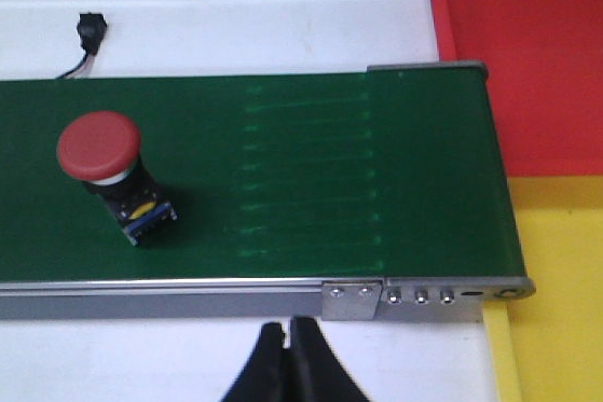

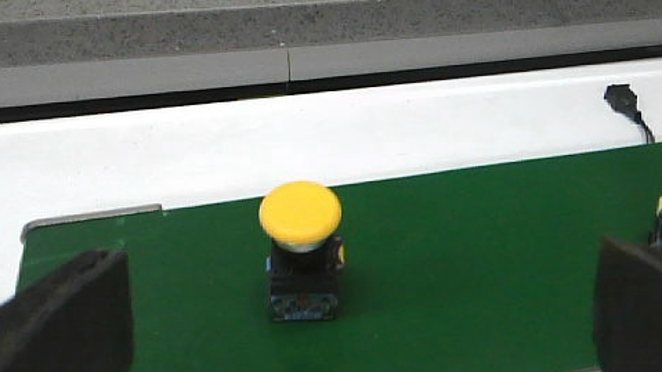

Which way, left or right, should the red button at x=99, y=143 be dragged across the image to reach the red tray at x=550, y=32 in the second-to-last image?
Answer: Right
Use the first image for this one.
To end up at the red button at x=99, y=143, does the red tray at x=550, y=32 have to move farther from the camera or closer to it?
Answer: Closer
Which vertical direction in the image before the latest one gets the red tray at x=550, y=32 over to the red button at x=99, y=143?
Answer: Down
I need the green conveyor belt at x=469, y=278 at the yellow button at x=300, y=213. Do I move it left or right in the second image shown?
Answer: Left
